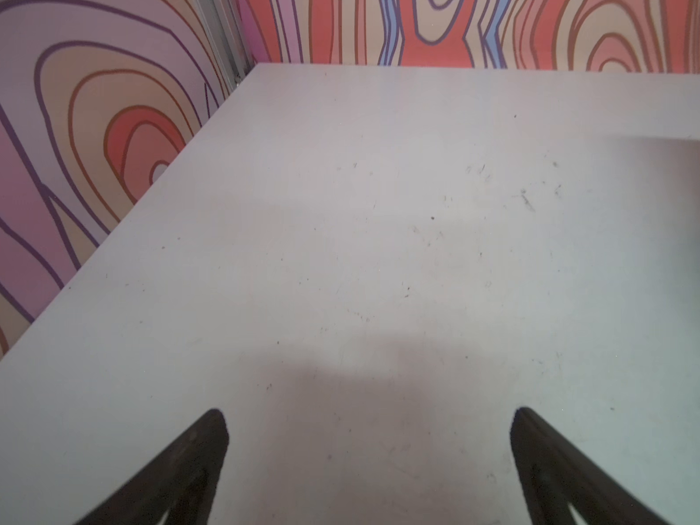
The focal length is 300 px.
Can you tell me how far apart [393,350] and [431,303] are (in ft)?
0.117

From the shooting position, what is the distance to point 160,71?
334mm

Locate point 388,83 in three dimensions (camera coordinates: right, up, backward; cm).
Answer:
(4.4, 19.0, -33.1)

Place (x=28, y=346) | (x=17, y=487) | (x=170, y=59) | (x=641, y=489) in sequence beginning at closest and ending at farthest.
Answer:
(x=641, y=489) < (x=17, y=487) < (x=28, y=346) < (x=170, y=59)

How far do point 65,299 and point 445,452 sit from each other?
0.815ft

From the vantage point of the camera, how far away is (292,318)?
180 mm

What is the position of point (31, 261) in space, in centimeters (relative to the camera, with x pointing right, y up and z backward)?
(-24.7, 0.1, -24.8)

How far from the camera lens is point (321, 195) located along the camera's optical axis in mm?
238

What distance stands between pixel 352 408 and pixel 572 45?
43.6 cm

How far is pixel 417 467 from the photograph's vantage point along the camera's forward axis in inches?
5.16

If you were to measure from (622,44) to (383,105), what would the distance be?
284 mm

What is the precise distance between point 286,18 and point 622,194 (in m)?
0.415

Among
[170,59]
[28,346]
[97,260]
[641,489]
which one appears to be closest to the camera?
[641,489]

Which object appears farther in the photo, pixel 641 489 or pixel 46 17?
pixel 46 17

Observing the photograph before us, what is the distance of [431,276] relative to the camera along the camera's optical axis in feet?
0.606

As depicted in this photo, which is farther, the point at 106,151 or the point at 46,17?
the point at 106,151

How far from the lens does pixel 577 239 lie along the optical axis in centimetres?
18.7

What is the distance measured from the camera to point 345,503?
0.128 m

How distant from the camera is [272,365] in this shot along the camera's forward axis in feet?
0.544

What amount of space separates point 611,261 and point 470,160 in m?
0.122

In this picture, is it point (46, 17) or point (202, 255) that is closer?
point (202, 255)

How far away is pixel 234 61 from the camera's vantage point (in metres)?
0.417

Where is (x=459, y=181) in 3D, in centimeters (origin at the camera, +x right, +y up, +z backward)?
(8.8, 6.1, -23.1)
